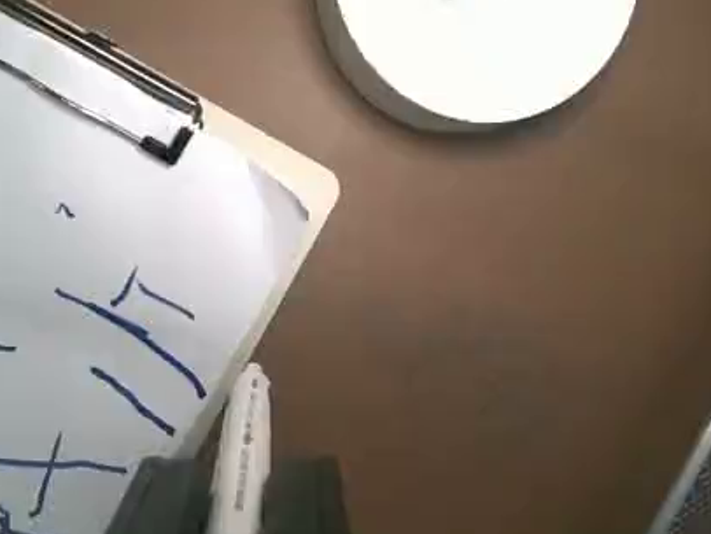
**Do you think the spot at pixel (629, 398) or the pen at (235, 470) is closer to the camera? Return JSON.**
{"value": "pen at (235, 470)"}

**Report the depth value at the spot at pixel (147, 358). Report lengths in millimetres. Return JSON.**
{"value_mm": 271}

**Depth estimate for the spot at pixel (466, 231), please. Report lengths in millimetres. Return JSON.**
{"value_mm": 295}

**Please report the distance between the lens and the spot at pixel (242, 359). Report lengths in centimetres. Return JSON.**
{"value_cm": 28.0}

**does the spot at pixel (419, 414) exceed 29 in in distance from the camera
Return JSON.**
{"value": false}

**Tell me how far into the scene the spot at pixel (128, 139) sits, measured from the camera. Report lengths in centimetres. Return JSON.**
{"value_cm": 26.0}

